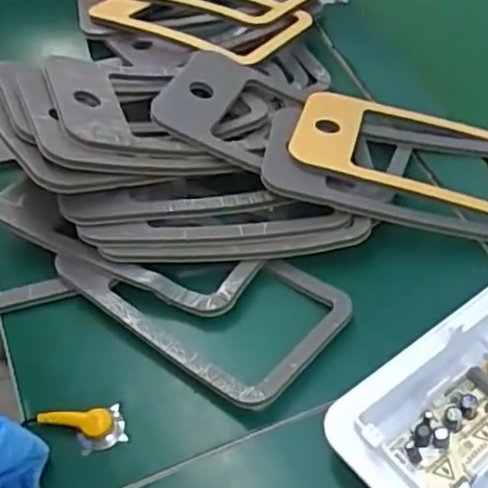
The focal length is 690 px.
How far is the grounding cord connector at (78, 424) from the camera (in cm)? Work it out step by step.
Edges: (35, 424), (115, 418)
Real size ≈ 4.3 cm
Size in the image = sqrt((115 - 35)^2 + (424 - 418)^2) = 80 px
Depth = focal length * real size / size in the image = 690 * 4.3 / 80 = 37.1 cm
